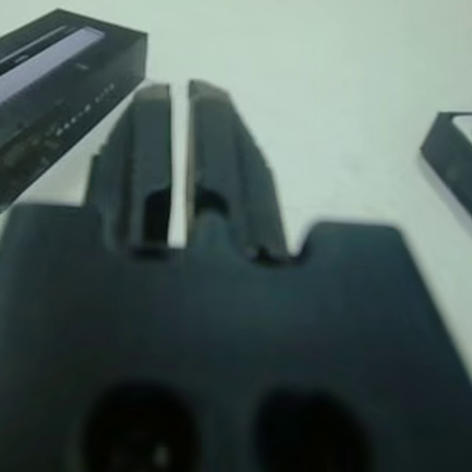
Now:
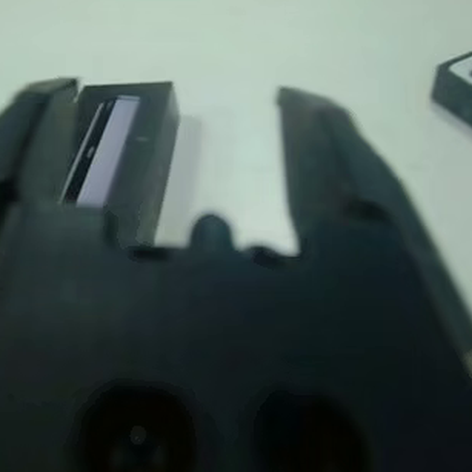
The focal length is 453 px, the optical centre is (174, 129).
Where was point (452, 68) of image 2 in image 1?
[455, 120]
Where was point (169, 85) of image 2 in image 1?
[143, 36]
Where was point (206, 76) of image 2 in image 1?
[192, 54]
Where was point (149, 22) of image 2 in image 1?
out of view
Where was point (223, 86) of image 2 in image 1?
[204, 69]
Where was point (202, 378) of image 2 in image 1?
on the gripper
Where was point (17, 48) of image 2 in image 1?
out of view
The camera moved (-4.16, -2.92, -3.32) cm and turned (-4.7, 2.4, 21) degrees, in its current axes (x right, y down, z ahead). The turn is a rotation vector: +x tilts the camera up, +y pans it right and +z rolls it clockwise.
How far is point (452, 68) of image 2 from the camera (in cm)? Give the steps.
In image 1: (455, 120)
Lens distortion: small
Without the rotation = (455, 120) rotated by (4.7, -2.4, -21) degrees = (405, -12)
Disparity in y = -12 − 68 = -80 px
Pixels from centre = -12 − 129 = -141 px
Depth = (focal length × move down − pixels from centre × move ahead) ÷ disparity = (453 × (-2.92) − (-141) × (-3.32)) ÷ (-80) = (-1322.76 − 468.12) ÷ (-80) = -1790.88 ÷ (-80) = 22.4 cm
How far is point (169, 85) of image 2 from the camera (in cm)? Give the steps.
In image 1: (143, 36)
Lens distortion: small
Without the rotation = (143, 36) rotated by (4.7, -2.4, -21) degrees = (85, 18)
Disparity in x = 85 − 169 = -84 px
Pixels from centre = 85 − 174 = -89 px
Depth = (focal length × move right − pixels from centre × move ahead) ÷ disparity = (453 × (-4.16) − (-89) × (-3.32)) ÷ (-84) = (-1884.48 − 295.48) ÷ (-84) = -2179.96 ÷ (-84) = 26.0 cm
